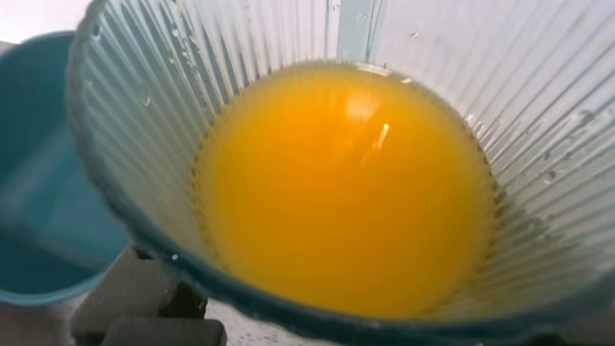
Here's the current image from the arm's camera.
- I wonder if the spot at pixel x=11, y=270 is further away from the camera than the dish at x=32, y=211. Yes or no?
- no
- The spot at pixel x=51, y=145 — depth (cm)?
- 33.3 centimetres
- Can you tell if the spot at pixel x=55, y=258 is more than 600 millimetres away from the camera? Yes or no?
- no
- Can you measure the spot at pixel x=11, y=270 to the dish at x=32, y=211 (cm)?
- 9.3 centimetres
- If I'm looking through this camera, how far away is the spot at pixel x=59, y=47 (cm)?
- 30.9 centimetres
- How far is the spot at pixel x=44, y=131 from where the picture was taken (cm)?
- 32.8 centimetres
